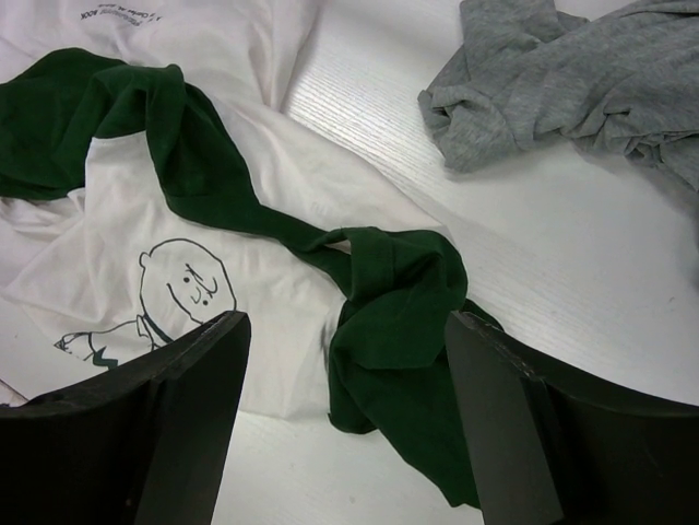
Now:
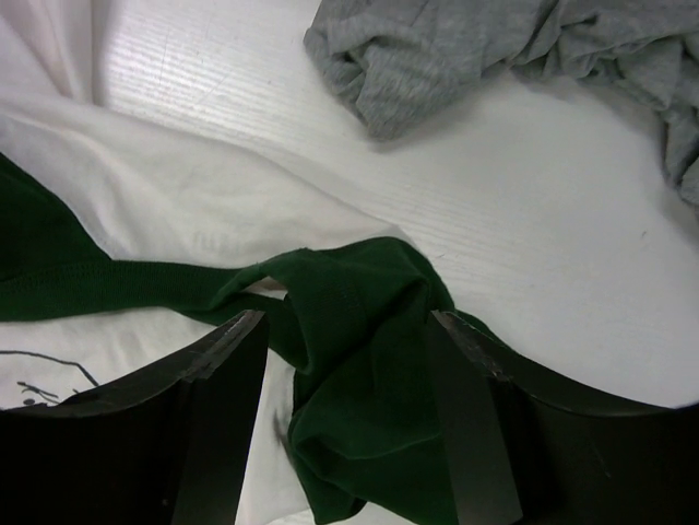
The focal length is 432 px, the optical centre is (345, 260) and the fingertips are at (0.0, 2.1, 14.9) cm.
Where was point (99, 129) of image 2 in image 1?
[277, 126]
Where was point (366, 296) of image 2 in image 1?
[397, 257]
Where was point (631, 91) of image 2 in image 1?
[668, 174]
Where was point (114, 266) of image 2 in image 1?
[260, 208]
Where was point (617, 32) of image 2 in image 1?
[645, 123]
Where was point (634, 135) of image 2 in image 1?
[675, 213]
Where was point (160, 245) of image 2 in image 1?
[289, 204]
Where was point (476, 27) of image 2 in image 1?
[534, 104]
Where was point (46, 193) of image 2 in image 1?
[239, 155]
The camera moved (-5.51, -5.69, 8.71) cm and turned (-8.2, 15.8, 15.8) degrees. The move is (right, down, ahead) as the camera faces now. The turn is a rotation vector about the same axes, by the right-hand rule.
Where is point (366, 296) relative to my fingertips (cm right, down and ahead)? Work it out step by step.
In image 1: (397, 257)
Lens distortion: small
Corrected for the turn = (397, 257) rotated by (8.2, -15.8, -15.8) degrees = (267, 197)
Parallax in x = 267 - 366 = -99 px
Pixels from centre = 267 - 345 = -78 px
Depth = (focal length · move right - pixels from centre · move ahead) / parallax = (432 · (-5.51) - (-78) · 8.71) / (-99) = (-2380.32 - (-679.38)) / (-99) = -1700.94 / (-99) = 17.2 cm
Right of the camera = (x - centre x) · depth / focal length = (366 - 345) · 17.2 / 432 = 0.8 cm
Down from the camera = (y - centre y) · depth / focal length = (296 - 260) · 17.2 / 432 = 1.4 cm
From the fingertips = (right, down, depth) - fingertips = (0.8, 1.4, 17.2) - (0.0, 2.1, 14.9) = (0.8, -0.7, 2.3) cm
Between the fingers? no
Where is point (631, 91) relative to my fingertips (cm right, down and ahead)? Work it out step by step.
In image 1: (668, 174)
Lens distortion: small
Corrected for the turn = (668, 174) rotated by (8.2, -15.8, -15.8) degrees = (484, 62)
Parallax in x = 484 - 631 = -147 px
Pixels from centre = 484 - 345 = 139 px
Depth = (focal length · move right - pixels from centre · move ahead) / parallax = (432 · (-5.51) - 139 · 8.71) / (-147) = (-2380.32 - 1210.69) / (-147) = -3591.01 / (-147) = 24.4 cm
Right of the camera ≈ 16.4 cm
Down from the camera ≈ -9.7 cm
From the fingertips = (right, down, depth) - fingertips = (16.4, -9.7, 24.4) - (0.0, 2.1, 14.9) = (16.4, -11.8, 9.5) cm
Between the fingers? no
